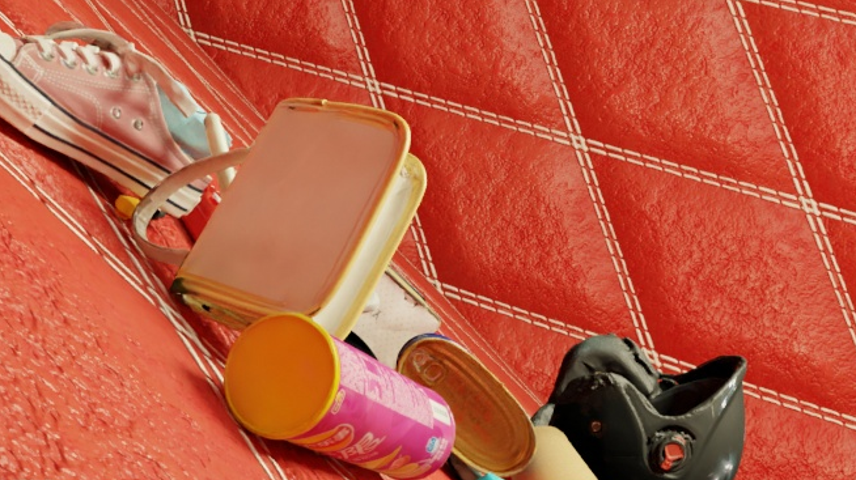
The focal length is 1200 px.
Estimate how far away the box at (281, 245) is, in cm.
103.9
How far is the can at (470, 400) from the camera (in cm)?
106.2
